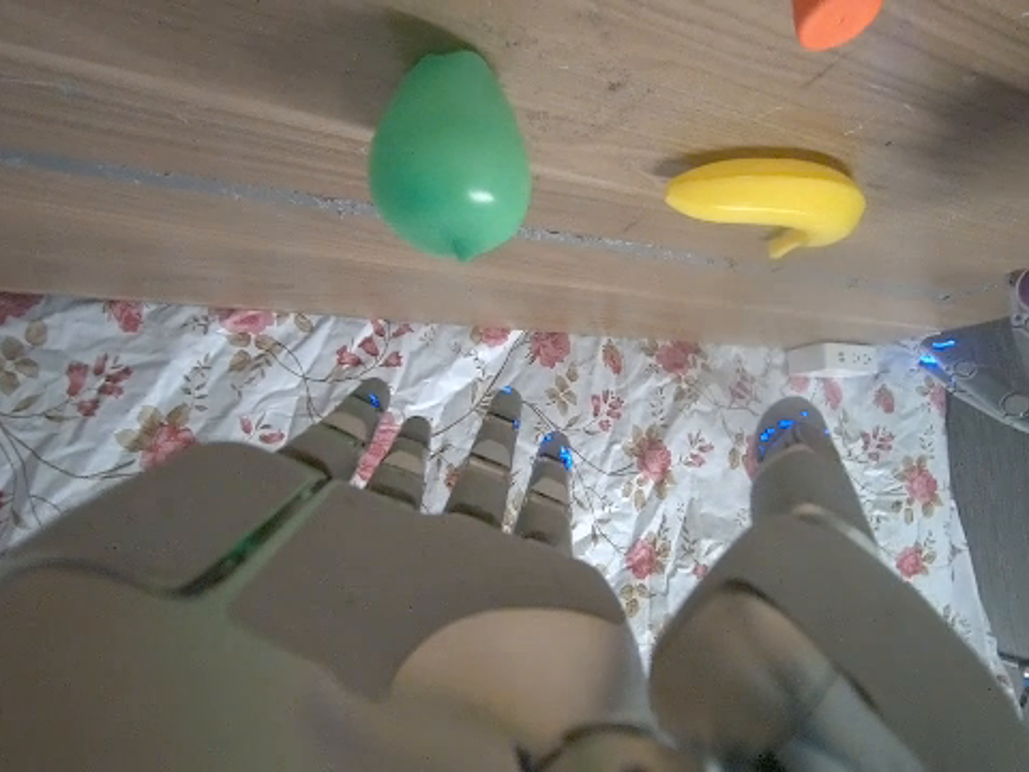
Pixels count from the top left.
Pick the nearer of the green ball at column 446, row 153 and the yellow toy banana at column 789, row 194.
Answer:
It's the green ball.
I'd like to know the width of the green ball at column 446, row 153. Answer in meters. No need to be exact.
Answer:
It's about 0.06 m across.
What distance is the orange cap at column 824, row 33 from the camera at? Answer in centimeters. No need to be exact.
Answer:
Roughly 17 cm from the viewpoint.
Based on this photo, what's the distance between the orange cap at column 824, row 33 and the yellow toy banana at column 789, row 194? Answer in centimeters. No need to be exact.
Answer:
~12 cm
